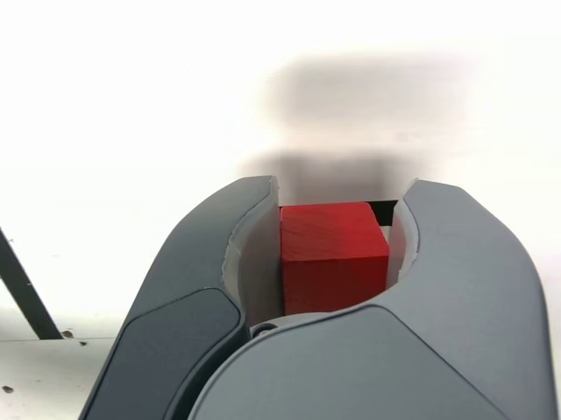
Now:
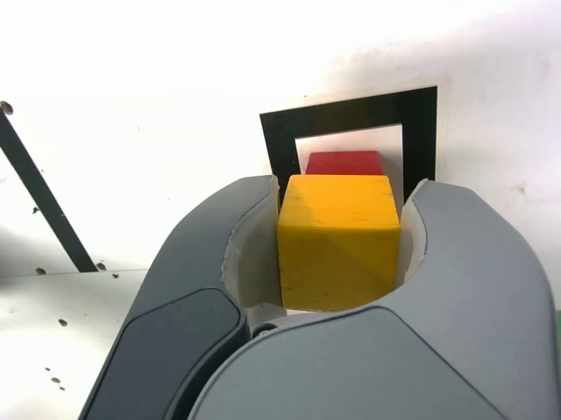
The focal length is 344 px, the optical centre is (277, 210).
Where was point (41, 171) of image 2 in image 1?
[10, 240]
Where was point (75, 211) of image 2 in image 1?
[46, 281]
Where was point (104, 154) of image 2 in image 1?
[89, 230]
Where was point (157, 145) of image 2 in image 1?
[150, 226]
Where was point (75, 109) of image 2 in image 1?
[62, 186]
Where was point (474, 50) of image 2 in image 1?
[454, 174]
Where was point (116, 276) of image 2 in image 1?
[83, 343]
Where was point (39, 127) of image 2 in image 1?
[15, 199]
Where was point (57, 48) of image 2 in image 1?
[50, 128]
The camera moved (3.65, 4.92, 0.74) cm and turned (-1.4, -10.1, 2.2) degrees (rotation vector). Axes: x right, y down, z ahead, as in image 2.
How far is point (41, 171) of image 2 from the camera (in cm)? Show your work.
Same point in image 1: (10, 240)
Lens distortion: small
Corrected for the turn = (10, 240) rotated by (1.4, 10.1, -2.2) degrees = (98, 237)
Parallax in y = 237 - 171 = 66 px
Pixels from centre = 237 - 210 = 27 px
Depth = (focal length * move down - pixels from centre * move ahead) / parallax = (344 * 4.92 - 27 * 0.74) / 66 = (1692.48 - 19.98) / 66 = 1672.5 / 66 = 25.3 cm
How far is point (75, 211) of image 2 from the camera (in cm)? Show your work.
Same point in image 1: (46, 281)
Lens distortion: small
Corrected for the turn = (46, 281) rotated by (1.4, 10.1, -2.2) degrees = (129, 273)
Parallax in y = 273 - 211 = 62 px
Pixels from centre = 273 - 210 = 63 px
Depth = (focal length * move down - pixels from centre * move ahead) / parallax = (344 * 4.92 - 63 * 0.74) / 62 = (1692.48 - 46.62) / 62 = 1645.86 / 62 = 26.5 cm
